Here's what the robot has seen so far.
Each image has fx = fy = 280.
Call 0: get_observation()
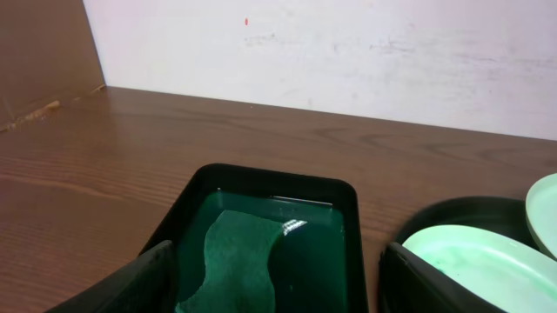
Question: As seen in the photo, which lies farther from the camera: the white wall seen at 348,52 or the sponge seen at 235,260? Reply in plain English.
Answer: In terms of distance to the camera, between the white wall seen at 348,52 and the sponge seen at 235,260 the larger belongs to the white wall.

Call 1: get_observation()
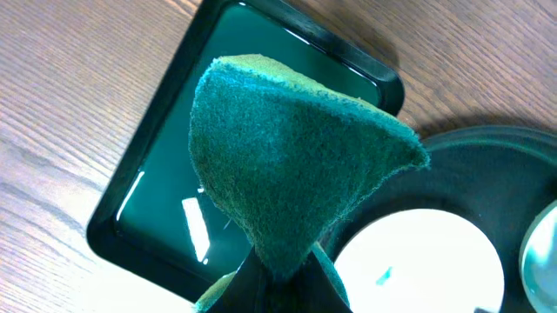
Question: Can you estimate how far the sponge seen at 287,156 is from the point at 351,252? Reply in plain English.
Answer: From the point at 351,252 to the sponge seen at 287,156 it is 25.4 cm.

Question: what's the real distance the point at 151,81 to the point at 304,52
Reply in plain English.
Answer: The real-world distance between the point at 151,81 and the point at 304,52 is approximately 15.3 cm.

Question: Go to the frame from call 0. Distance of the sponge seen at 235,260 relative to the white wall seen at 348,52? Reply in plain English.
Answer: Going straight from the white wall seen at 348,52 to the sponge seen at 235,260 covers 44.0 cm.

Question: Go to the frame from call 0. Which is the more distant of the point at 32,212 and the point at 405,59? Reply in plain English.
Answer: Of the point at 32,212 and the point at 405,59, the more distant from the viewpoint is the point at 405,59.

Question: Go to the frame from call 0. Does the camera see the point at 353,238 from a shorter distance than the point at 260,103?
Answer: Yes

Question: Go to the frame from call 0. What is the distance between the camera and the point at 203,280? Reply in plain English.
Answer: Judging by eye, the point at 203,280 is 23.5 cm from the camera.

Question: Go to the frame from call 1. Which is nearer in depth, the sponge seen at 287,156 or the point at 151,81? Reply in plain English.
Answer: In the depth comparison of the sponge seen at 287,156 and the point at 151,81, the closer one is the sponge seen at 287,156.

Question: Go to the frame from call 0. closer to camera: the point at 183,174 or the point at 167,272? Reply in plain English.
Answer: Out of the point at 183,174 and the point at 167,272, closest to the camera is the point at 167,272.

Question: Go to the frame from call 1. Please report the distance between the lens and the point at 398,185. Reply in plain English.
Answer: The estimated depth of the point at 398,185 from the camera is 29.1 cm.

